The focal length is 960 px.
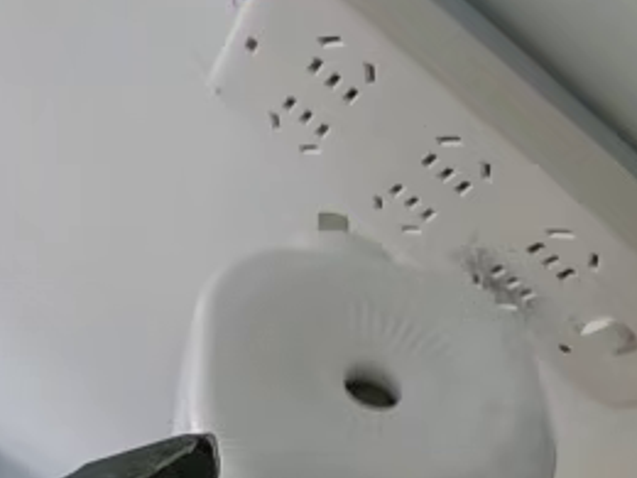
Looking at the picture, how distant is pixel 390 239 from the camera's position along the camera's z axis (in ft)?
0.989

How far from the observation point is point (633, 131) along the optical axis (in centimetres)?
25.6

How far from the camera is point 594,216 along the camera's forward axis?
245 millimetres

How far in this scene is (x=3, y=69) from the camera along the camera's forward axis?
442mm

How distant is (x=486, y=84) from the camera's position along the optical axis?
0.793 feet

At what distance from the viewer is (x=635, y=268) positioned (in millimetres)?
249

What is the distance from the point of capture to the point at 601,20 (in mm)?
239

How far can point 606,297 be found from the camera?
0.873 feet

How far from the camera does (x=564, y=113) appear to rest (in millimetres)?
242
